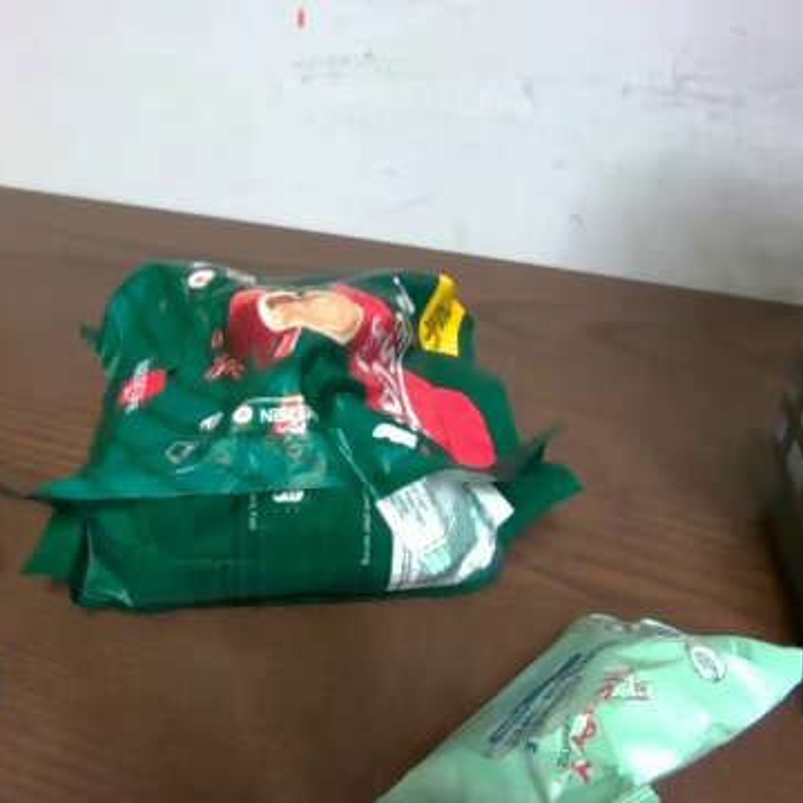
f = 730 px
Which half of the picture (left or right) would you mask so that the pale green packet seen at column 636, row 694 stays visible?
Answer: left
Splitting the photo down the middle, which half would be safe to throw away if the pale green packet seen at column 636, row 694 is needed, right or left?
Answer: left
